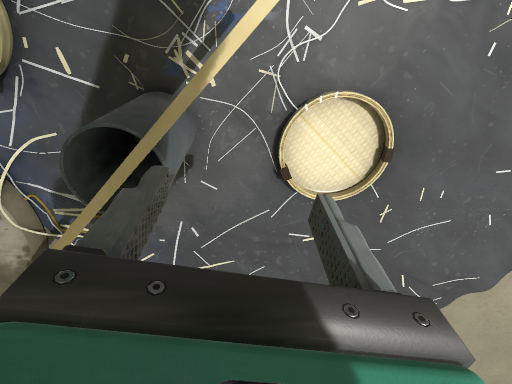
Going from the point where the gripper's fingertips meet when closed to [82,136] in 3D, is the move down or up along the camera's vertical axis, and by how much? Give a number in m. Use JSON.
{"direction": "up", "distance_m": 0.062}

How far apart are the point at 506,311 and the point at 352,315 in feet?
3.064

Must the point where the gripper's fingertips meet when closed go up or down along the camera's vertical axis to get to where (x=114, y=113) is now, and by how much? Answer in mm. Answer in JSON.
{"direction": "up", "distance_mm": 87}

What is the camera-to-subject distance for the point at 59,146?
0.471 metres

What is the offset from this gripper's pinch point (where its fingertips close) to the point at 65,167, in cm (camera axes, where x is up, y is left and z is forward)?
(2.7, 19.0, 12.7)

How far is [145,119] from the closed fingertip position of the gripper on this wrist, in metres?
0.202

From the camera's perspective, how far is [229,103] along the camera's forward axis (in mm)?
447

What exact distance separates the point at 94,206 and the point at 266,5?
262mm

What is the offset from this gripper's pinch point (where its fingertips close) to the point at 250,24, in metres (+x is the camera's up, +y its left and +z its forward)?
(0.140, -0.003, 0.066)

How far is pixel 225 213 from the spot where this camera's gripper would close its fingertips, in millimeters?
386

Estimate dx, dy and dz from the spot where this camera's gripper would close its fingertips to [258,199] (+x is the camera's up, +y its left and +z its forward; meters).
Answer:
(-0.012, -0.012, 0.369)

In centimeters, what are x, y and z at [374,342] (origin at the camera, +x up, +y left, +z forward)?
(-3.6, -2.8, 6.7)

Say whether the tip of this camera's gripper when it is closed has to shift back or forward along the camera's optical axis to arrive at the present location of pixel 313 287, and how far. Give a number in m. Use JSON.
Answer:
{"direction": "back", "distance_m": 0.086}

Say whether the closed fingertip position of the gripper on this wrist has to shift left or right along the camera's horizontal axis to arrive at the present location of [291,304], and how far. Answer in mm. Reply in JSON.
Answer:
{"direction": "right", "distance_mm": 17}

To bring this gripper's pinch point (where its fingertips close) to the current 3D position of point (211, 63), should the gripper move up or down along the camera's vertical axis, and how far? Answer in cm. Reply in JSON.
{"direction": "up", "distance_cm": 11.3}

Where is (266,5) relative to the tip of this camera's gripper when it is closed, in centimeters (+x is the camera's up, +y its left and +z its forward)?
(15.1, -1.6, 6.0)

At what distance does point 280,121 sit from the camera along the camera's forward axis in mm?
463

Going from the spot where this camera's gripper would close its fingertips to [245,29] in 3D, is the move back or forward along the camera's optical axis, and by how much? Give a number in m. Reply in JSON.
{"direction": "forward", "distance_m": 0.067}

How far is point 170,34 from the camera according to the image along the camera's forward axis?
398 mm
